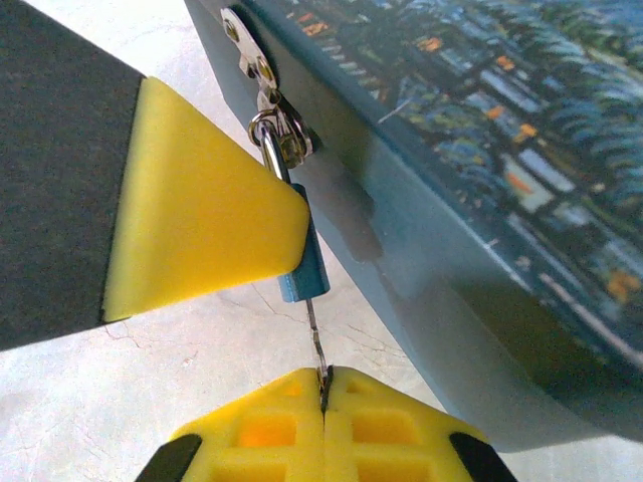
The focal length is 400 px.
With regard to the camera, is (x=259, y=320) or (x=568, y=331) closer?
(x=568, y=331)

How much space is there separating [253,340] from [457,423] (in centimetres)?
12.8

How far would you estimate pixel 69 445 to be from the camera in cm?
21.4

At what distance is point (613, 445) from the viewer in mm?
116

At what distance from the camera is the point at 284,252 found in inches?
2.94

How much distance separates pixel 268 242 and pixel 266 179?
11 mm

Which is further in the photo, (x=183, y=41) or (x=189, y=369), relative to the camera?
(x=183, y=41)

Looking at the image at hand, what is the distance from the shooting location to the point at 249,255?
6.7 centimetres

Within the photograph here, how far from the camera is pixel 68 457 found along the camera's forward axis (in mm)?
212

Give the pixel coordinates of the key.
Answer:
(313, 336)

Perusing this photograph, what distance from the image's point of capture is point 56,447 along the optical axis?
21.8 centimetres

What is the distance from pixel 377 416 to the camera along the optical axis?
0.071 meters

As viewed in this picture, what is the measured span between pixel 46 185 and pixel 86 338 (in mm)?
223

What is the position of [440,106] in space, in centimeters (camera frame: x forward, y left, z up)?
(4.8, -1.5, 1.6)

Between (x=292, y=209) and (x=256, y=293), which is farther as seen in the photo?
(x=256, y=293)

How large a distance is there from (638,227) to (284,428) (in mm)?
62

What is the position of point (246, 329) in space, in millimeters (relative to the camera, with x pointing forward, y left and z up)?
(185, 33, -41)

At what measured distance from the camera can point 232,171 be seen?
0.063m
